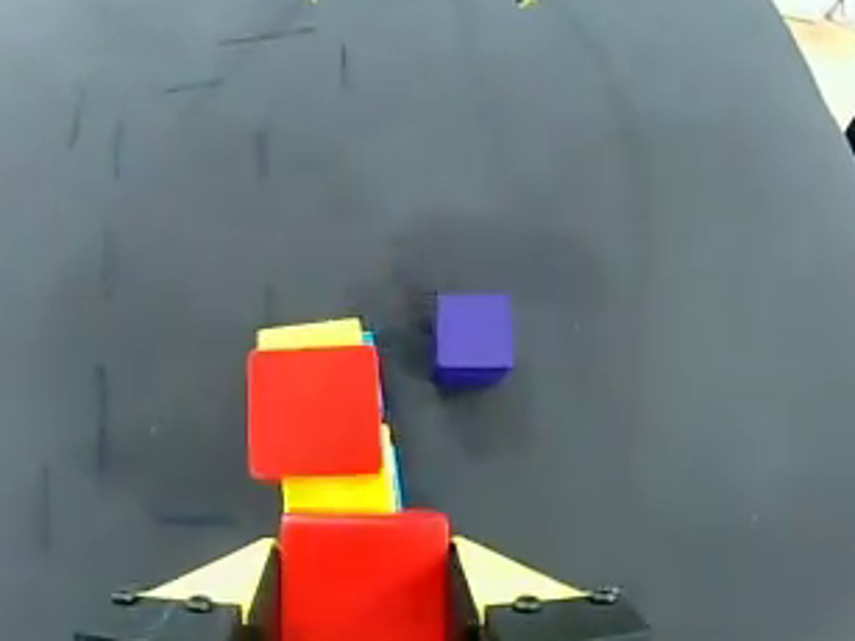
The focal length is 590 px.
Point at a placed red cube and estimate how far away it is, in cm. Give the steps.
Pixel: (316, 411)
Edges: (249, 412), (382, 412)
Apparent size = 382 − 249 = 133 px
Physical size ≈ 3.0 cm
Distance from the camera = focal length × physical size / apparent size = 590 × 3.0 / 133 = 13.3 cm
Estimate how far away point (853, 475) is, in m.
0.226
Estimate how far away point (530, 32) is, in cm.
31.5
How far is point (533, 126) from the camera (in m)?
0.293
